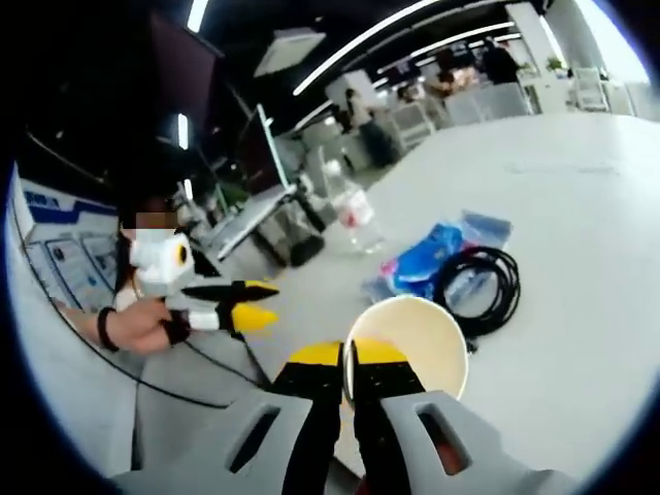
From where this photo was taken, how far away is the paper cup seen at (405, 345)? Use cm.
11.1 centimetres
From where this photo was taken, how far away is the surface at (341, 128)? Use cm.
377.5 centimetres
From where this photo was taken, how far away is the surface at (360, 138)? Use cm.
358.4 centimetres
From where this photo was taken, how far away is the surface at (318, 357)? Use cm.
8.4 centimetres
